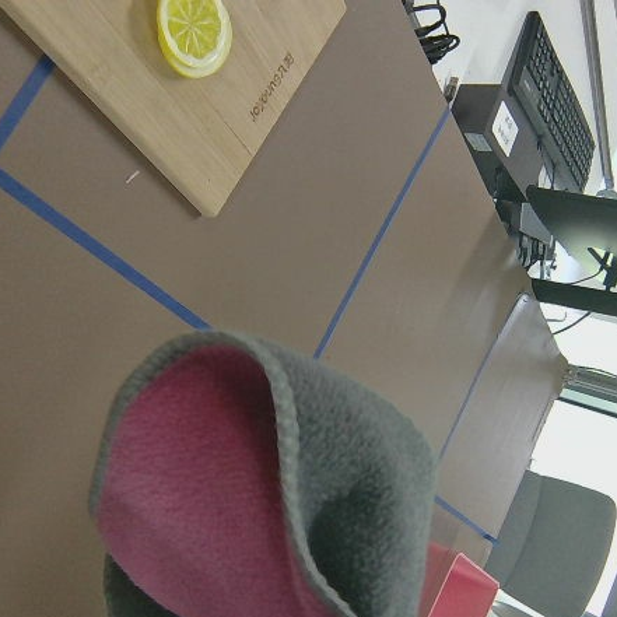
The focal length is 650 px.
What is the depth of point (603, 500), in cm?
205.6
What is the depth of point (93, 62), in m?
0.428
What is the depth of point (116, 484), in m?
0.200
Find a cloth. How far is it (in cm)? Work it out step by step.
Pixel: (262, 493)
Endpoints: (91, 501), (431, 501)
Apparent size = 431 - 91 = 340 px
Real size ≈ 10.6 cm
Distance = focal length × real size / apparent size = 650 × 10.6 / 340 = 20.3 cm
